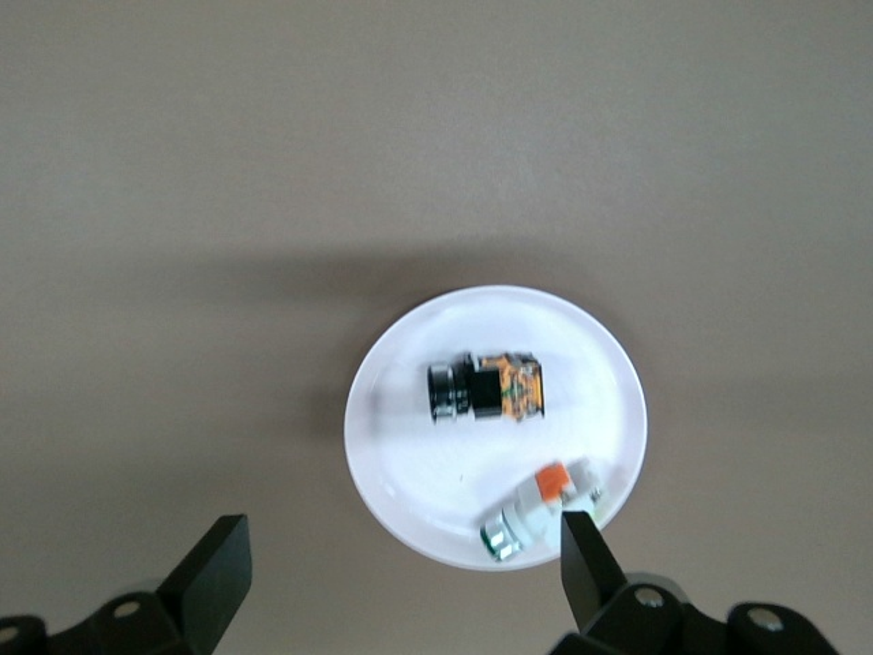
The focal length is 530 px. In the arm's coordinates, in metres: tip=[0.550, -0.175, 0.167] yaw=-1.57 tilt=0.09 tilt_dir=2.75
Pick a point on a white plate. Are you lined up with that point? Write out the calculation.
White plate: pixel (428, 478)
Where the gripper would land: (427, 380)
Error right in the image ≈ -0.001 m
Error up in the image ≈ -0.074 m
Image right, in the arm's axes = (cos(yaw), sin(yaw)) = (cos(-1.57), sin(-1.57)) = (0.001, -1.000)
Image up, in the arm's axes = (-sin(yaw), cos(yaw)) = (1.000, 0.001)
Move = error right * image right + error up * image up = -0.001 * (0.001, -1.000) + (-0.074) * (1.000, 0.001) = (-0.074, 0.001) m
Goal = tip + move = (0.550, -0.175) + (-0.074, 0.001) = (0.476, -0.174) m
Distance to move = sqrt((-0.074)^2 + 0.001^2) = 0.074 m
Lined up (within 0.02 m)? 0.074 >= 0.02, so no
